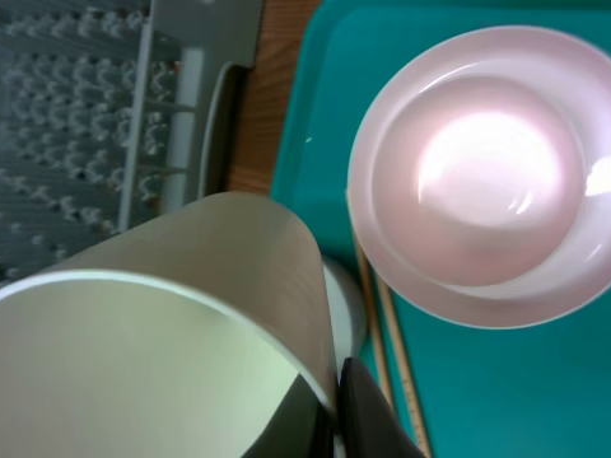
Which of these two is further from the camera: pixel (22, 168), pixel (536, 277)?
pixel (22, 168)

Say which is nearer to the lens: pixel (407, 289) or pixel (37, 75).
pixel (407, 289)

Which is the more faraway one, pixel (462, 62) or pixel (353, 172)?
pixel (353, 172)

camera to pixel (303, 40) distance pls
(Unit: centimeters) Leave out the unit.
33.2

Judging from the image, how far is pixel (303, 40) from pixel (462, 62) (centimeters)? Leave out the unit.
13.3

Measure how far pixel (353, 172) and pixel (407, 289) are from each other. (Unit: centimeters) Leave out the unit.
9.3

